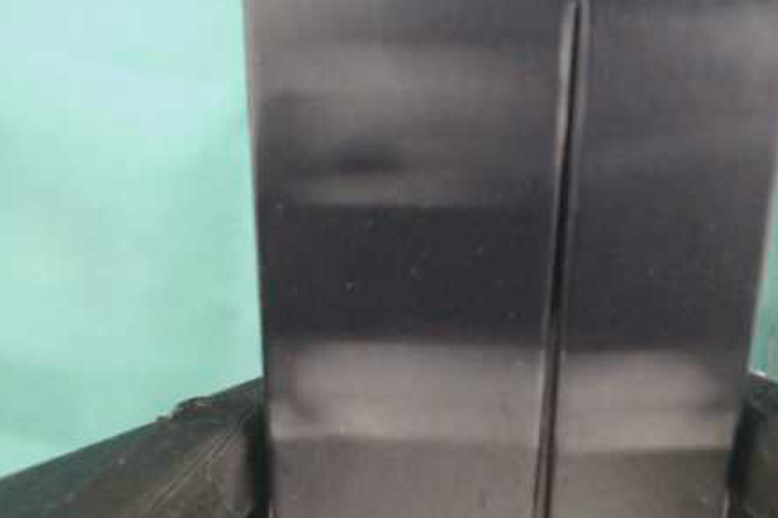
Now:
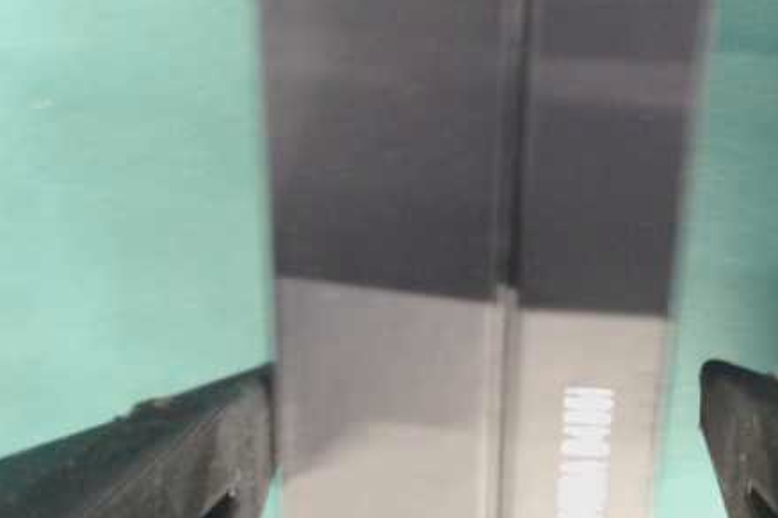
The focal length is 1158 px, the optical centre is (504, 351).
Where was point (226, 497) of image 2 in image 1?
on the gripper
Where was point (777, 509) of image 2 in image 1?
on the gripper
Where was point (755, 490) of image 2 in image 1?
on the gripper
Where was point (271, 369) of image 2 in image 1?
on the gripper
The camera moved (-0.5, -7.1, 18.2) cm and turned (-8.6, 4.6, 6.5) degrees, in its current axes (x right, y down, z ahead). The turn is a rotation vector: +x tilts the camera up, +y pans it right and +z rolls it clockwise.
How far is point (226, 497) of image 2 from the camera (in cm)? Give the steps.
Match in image 1: it moves with the camera, so can't triangulate
Depth ≈ 13.4 cm
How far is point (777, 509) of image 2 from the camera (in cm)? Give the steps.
Match in image 1: it moves with the camera, so can't triangulate
Depth ≈ 12.8 cm
